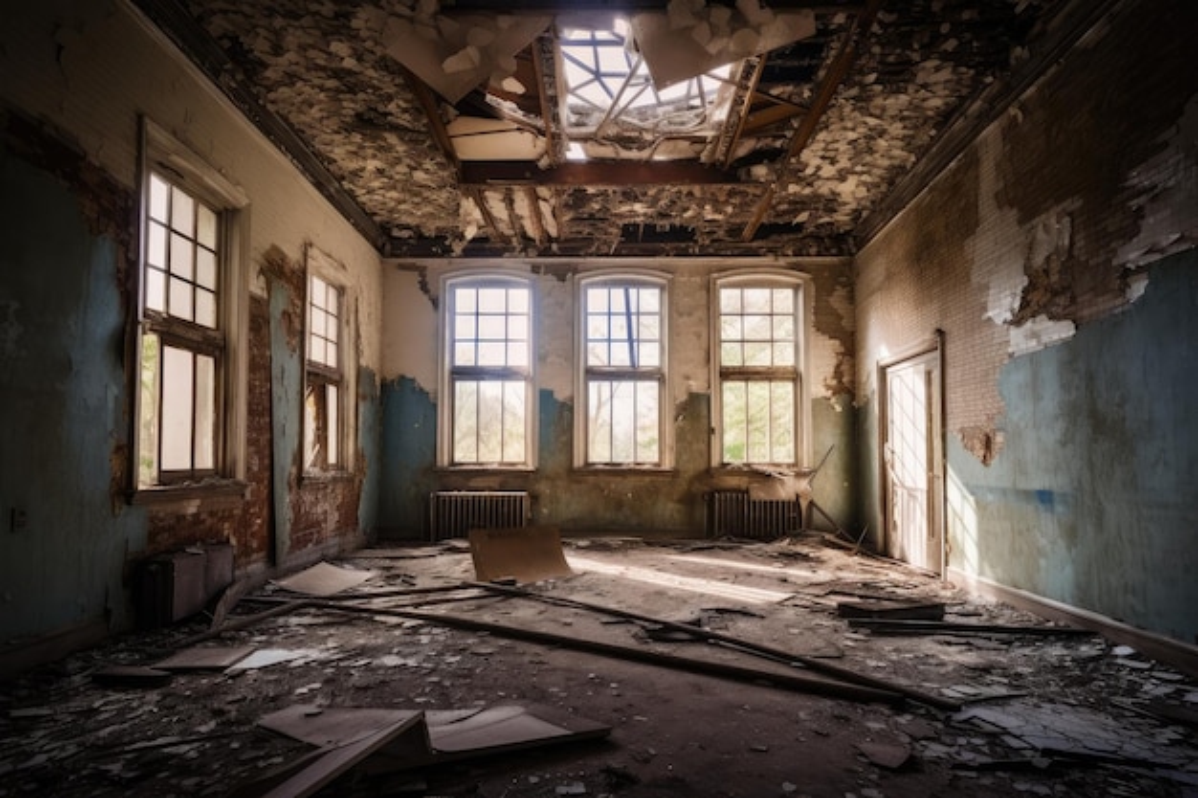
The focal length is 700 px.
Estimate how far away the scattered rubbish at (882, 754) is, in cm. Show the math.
Edges: (858, 752), (913, 756)
Physical span ≈ 18.3 cm
Apparent span = √((913 - 858)² + (756 - 752)²) = 55 px
Depth = focal length · physical span / apparent span = 700 · 18.3 / 55 = 232.9 cm
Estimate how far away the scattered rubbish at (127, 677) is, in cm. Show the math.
Edges: (91, 676), (172, 676)
Physical span ≈ 35.2 cm
Apparent span = 172 - 91 = 81 px
Depth = focal length · physical span / apparent span = 700 · 35.2 / 81 = 304.2 cm
